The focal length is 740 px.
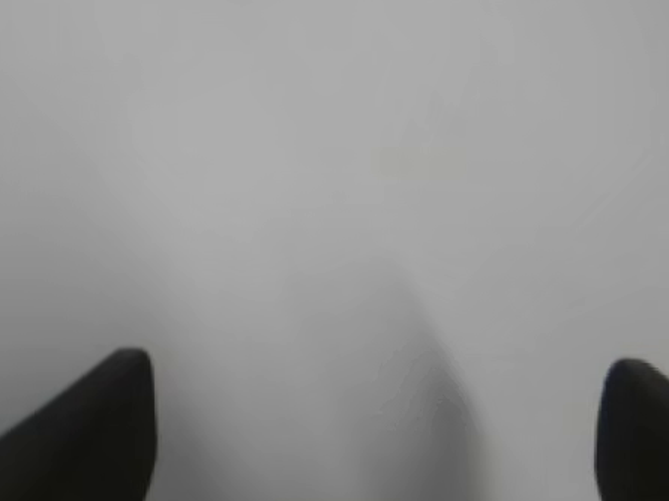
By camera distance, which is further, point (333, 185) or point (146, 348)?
point (333, 185)

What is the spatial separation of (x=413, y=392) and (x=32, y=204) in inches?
4.50

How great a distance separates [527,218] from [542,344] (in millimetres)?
38

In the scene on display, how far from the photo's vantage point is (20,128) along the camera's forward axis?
8.65 inches

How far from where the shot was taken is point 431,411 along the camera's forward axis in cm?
17.8

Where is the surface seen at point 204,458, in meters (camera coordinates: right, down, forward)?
(-0.029, 0.046, 0.171)

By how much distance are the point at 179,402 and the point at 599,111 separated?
15.3 centimetres

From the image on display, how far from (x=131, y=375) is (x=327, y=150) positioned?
4.85 inches

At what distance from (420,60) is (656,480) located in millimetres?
171

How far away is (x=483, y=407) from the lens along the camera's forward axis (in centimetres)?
17.9

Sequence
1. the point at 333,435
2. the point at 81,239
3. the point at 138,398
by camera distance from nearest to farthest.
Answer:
the point at 138,398
the point at 333,435
the point at 81,239

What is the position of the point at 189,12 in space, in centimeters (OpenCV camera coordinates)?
(-4.9, -8.1, 24.9)

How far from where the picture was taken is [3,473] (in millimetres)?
85

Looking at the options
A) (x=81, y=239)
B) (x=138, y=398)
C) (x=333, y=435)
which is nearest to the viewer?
(x=138, y=398)

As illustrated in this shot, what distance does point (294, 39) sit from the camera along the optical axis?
0.243 m

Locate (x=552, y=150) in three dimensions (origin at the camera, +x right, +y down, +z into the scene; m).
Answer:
(0.066, -0.030, 0.220)

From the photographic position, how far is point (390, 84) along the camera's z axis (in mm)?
233

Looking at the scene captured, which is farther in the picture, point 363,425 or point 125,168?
point 125,168

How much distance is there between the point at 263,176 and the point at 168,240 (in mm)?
33

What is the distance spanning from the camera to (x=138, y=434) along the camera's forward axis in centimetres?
10.8

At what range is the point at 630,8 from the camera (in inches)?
10.06

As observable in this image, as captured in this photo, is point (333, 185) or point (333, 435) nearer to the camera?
point (333, 435)

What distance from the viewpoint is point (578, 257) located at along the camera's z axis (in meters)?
0.201
